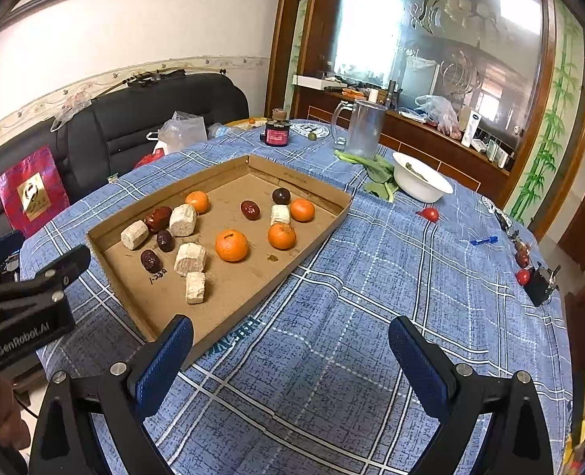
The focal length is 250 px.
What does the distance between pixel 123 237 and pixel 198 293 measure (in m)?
0.134

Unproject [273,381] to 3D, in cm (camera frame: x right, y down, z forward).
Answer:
(-1.6, 11.7, 17.3)

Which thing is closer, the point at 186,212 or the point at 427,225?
the point at 186,212

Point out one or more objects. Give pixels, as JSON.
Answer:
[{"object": "tray", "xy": [318, 227]}]

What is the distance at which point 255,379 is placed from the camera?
6.75 inches

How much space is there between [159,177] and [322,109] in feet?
3.541

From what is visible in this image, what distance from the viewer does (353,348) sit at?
0.679 ft

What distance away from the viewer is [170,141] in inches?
31.03

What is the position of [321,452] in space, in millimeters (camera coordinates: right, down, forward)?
(22, 162, 130)

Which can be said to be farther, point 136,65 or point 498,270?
point 136,65

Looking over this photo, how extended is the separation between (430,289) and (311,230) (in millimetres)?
179

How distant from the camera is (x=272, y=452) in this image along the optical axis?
0.126 meters

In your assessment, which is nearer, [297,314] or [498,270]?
[297,314]

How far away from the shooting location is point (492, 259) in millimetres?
348

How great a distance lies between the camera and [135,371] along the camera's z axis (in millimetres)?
58

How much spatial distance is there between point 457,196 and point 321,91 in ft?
3.137

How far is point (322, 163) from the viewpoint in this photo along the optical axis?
20.09 inches

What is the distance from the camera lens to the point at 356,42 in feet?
3.604
